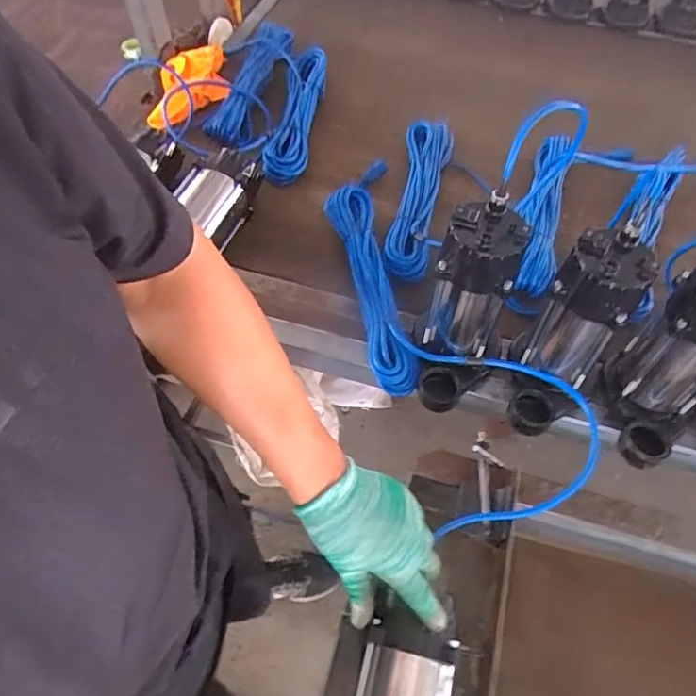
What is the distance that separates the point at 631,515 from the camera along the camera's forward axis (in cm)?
63.6

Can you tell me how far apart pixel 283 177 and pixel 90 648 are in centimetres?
75.5

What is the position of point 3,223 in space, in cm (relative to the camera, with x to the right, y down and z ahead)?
(-14.6, -5.3, 23.5)

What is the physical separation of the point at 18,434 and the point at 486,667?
1.702 ft

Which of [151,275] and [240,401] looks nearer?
[151,275]

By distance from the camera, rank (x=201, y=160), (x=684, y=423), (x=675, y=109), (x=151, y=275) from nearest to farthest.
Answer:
(x=151, y=275), (x=684, y=423), (x=201, y=160), (x=675, y=109)

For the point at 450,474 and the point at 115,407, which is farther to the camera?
the point at 450,474

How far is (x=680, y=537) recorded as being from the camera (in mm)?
623

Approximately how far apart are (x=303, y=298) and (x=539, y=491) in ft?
1.42

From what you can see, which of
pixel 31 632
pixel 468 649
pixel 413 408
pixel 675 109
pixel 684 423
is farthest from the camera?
pixel 413 408

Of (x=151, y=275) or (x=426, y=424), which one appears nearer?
(x=151, y=275)

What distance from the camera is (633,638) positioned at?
26.87 inches

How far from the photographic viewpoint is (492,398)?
72.2 cm

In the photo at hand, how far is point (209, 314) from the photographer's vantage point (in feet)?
1.39

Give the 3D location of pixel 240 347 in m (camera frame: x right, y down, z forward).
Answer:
(-0.087, -0.001, 0.443)

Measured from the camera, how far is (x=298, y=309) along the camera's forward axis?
2.736 ft

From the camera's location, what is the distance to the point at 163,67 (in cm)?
102.3

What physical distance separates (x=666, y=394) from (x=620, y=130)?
0.72 meters

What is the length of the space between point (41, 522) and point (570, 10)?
1487 millimetres

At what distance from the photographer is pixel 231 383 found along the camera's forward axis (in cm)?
44.5

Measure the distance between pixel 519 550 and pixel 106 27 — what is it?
5.033ft

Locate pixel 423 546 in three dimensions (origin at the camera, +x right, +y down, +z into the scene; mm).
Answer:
(70, 183, 498)

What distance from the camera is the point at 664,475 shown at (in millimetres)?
1070
